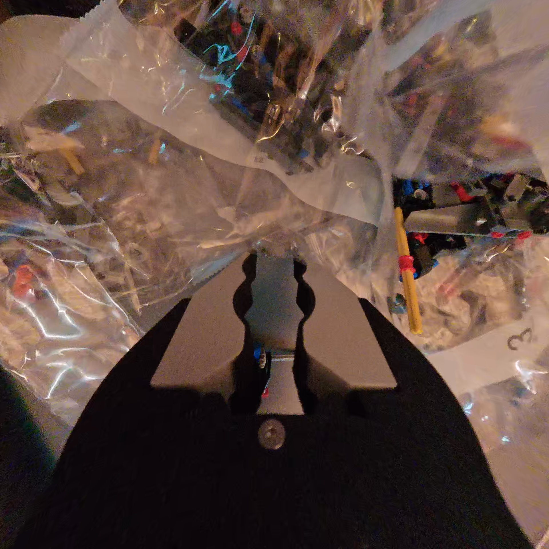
* **the spot at pixel (326, 288) depth from viewpoint:** 10.0 cm.
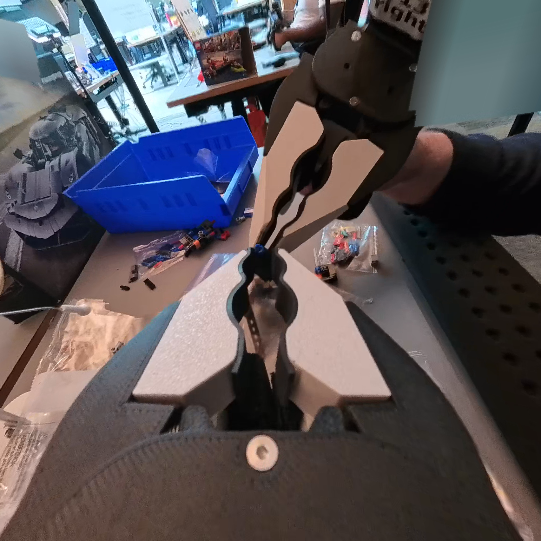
* **the spot at pixel (439, 370) depth from viewpoint:** 22.8 cm.
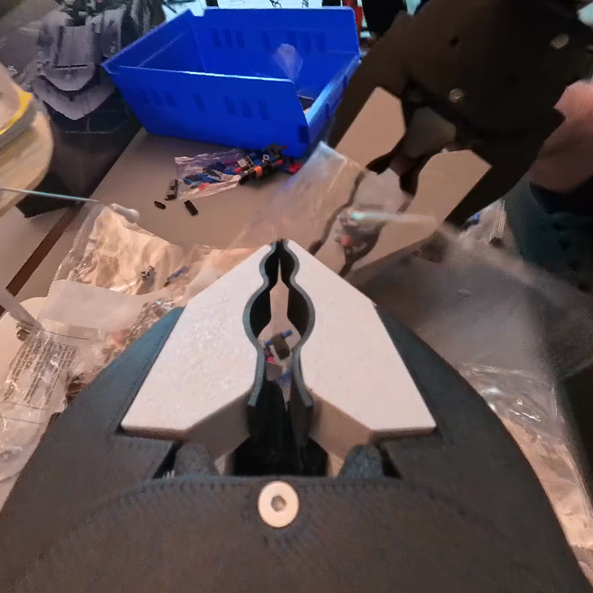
* **the spot at pixel (398, 23) depth from viewpoint:** 14.8 cm.
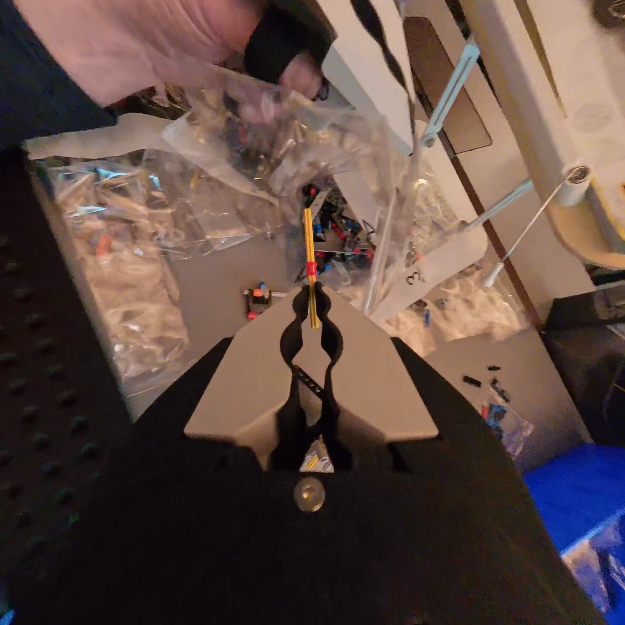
* **the spot at pixel (459, 86) depth from viewpoint:** 29.3 cm.
